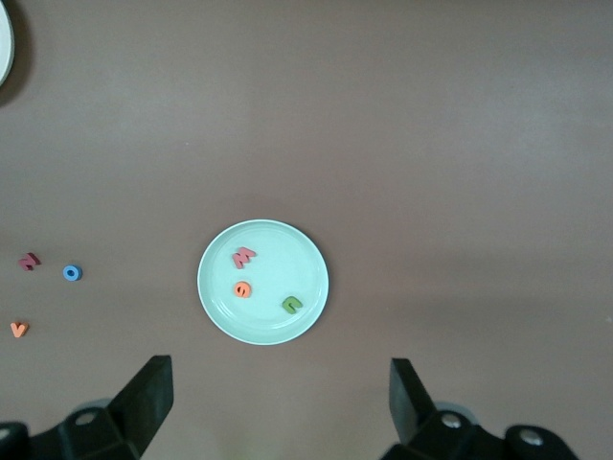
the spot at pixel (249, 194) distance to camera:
22.2 in
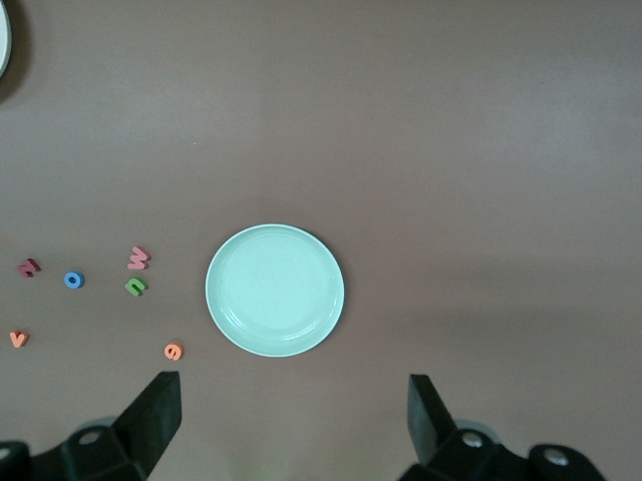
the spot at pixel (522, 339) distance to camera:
22.9 in
